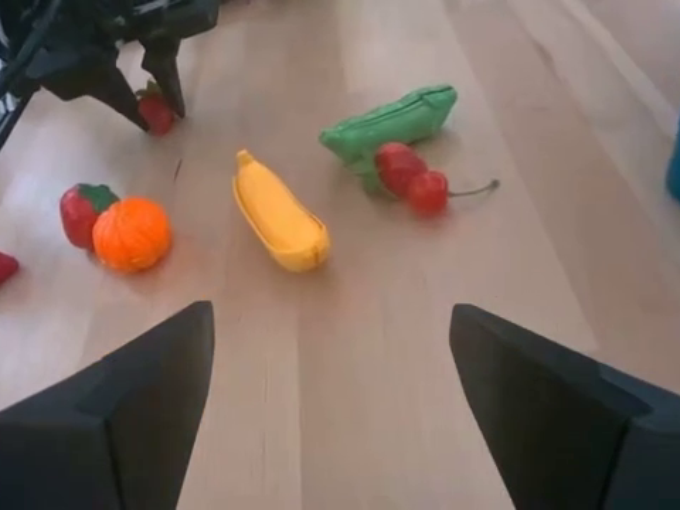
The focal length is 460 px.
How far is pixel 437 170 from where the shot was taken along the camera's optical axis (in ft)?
1.010

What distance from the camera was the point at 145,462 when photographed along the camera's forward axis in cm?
5.9

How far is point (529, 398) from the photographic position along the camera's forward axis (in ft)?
0.268

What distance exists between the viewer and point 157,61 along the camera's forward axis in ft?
1.137

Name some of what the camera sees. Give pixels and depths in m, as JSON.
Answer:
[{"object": "red fruit", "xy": [85, 213], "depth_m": 0.309}]

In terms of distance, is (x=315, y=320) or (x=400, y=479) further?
(x=315, y=320)

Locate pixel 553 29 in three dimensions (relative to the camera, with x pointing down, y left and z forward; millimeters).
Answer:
(-174, -163, 369)

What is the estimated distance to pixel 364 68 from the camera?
15.58 inches

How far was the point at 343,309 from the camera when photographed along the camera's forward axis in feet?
0.854

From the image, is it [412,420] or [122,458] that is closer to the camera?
[122,458]

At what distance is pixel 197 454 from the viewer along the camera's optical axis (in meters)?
0.227

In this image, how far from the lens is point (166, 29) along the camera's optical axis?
33.0cm

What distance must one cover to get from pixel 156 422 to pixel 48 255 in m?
0.350

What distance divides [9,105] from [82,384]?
61.5 cm

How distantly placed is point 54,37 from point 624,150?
379 millimetres

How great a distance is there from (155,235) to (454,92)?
0.220 m

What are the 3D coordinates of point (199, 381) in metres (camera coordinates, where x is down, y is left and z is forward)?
(0.023, 0.026, 0.082)

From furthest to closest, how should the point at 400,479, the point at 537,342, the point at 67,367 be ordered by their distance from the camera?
the point at 67,367 → the point at 400,479 → the point at 537,342
